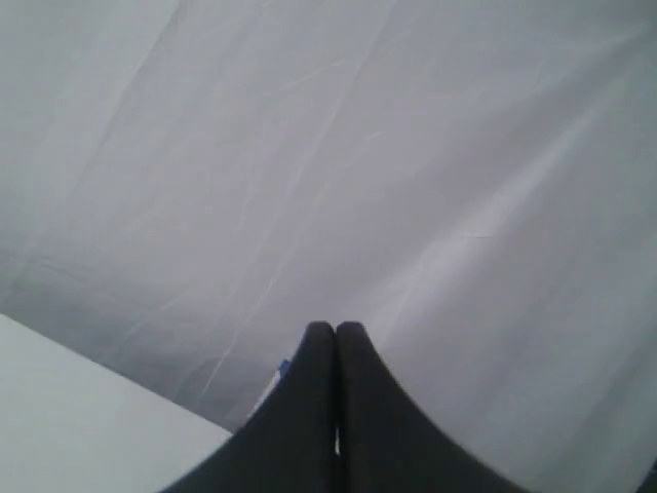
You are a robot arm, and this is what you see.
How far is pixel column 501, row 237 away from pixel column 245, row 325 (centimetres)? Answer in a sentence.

I'd say 44.1 centimetres.

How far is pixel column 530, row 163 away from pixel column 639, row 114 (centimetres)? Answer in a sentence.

I'd say 20.3 centimetres.

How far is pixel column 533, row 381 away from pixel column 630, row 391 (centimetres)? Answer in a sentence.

I'd say 19.3 centimetres.

